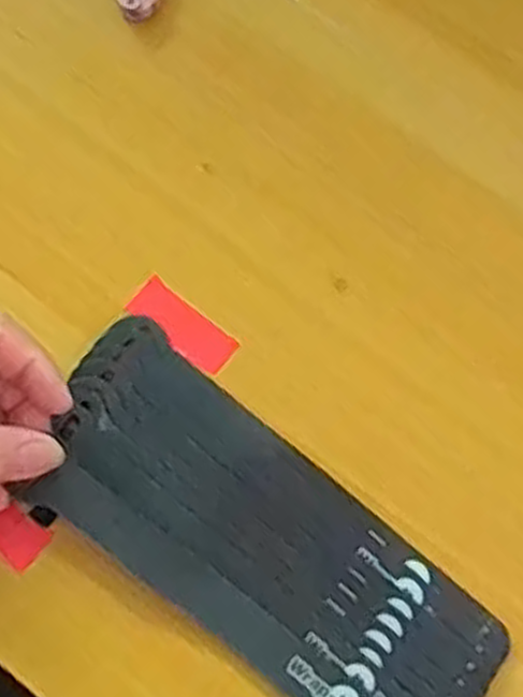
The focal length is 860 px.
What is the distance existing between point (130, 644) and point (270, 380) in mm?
113

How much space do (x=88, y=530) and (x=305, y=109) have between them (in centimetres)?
20.4

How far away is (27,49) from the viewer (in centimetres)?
39.9

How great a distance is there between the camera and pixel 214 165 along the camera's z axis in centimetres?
39.1

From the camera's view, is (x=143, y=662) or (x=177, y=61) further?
(x=177, y=61)

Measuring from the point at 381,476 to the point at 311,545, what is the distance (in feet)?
0.131

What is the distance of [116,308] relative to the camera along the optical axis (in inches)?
14.81

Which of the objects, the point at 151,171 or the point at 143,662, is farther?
the point at 151,171

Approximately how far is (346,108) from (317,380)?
12.6 centimetres

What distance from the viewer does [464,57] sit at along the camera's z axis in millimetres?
384

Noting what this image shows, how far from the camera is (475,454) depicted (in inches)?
14.19

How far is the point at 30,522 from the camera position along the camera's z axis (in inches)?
14.00

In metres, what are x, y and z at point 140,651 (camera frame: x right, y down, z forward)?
(-0.045, 0.113, 0.349)

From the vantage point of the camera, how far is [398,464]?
36.0cm

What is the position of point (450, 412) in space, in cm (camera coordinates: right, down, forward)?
(8.0, 2.6, 36.3)

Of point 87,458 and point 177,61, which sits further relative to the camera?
point 177,61

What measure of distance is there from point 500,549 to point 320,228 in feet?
0.500

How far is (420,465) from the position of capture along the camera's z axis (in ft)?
1.181

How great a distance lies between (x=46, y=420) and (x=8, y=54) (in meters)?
0.177

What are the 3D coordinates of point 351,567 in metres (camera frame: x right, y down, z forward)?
(0.035, 0.083, 0.343)

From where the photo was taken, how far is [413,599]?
13.39 inches
